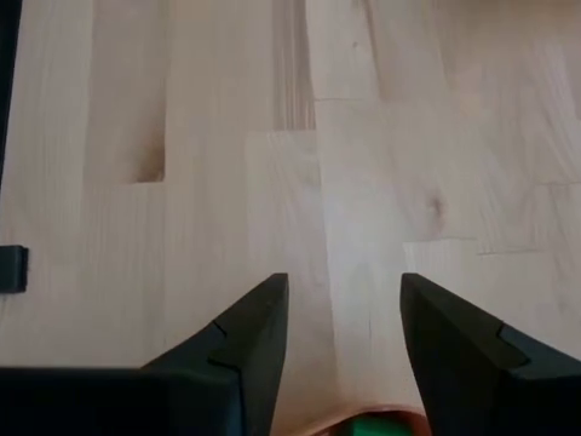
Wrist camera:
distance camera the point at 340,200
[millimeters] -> About 239 mm.
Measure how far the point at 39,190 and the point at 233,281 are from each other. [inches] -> About 5 in.
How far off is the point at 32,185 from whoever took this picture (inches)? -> About 9 in.
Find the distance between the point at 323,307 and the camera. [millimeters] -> About 223 mm.
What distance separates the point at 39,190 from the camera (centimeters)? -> About 23 cm.
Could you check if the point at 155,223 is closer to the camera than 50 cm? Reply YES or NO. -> YES.
